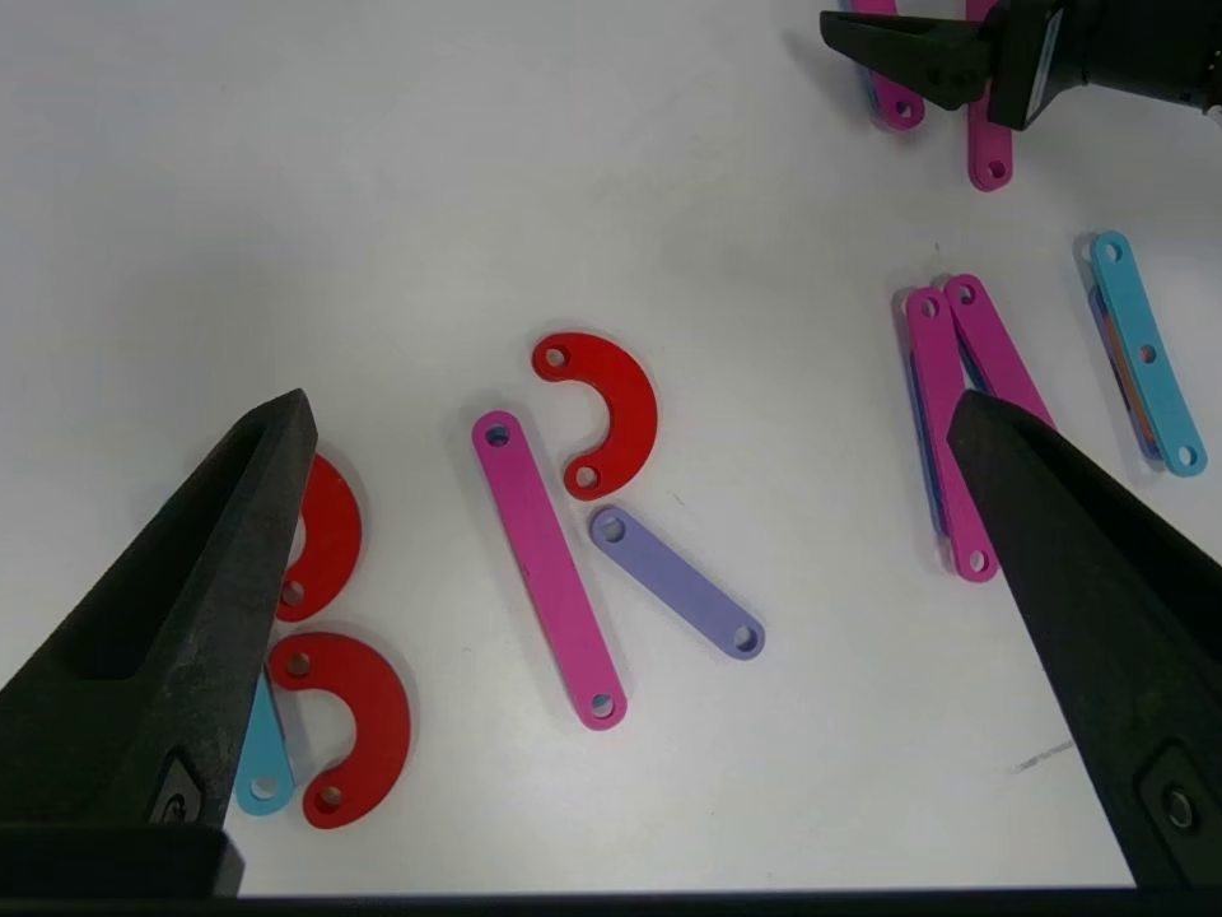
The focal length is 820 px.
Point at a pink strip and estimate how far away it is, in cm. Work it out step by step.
Pixel: (535, 536)
Opposite edges: (488, 414), (609, 727)
Size in pixels = sqrt((609 - 488)^2 + (727 - 414)^2) = 336 px
Physical size ≈ 13.1 cm
Distance from the camera = focal length * physical size / size in pixels = 820 * 13.1 / 336 = 32.0 cm
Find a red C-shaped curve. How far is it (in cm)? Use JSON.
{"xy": [574, 358], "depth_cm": 33.7}
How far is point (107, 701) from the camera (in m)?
0.073
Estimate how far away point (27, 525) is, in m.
0.299
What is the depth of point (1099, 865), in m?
0.358
